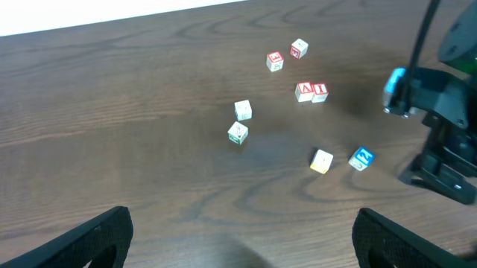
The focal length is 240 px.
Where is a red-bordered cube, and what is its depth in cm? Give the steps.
Pixel: (303, 89)
Edge pixels: (304, 82), (304, 100)
Span in pixels = 100 - 82 = 18 px
True span ≈ 4.0 cm
Distance from the camera = focal length * true span / span in pixels = 240 * 4.0 / 18 = 53.3 cm
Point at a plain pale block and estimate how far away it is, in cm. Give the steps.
Pixel: (320, 166)
Edge pixels: (317, 170), (326, 152)
Span in pixels = sqrt((326 - 317)^2 + (170 - 152)^2) = 20 px
True span ≈ 3.8 cm
Distance from the camera = focal length * true span / span in pixels = 240 * 3.8 / 20 = 45.6 cm
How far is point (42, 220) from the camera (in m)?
0.437
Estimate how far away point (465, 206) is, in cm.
44.1
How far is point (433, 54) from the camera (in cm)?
60.6
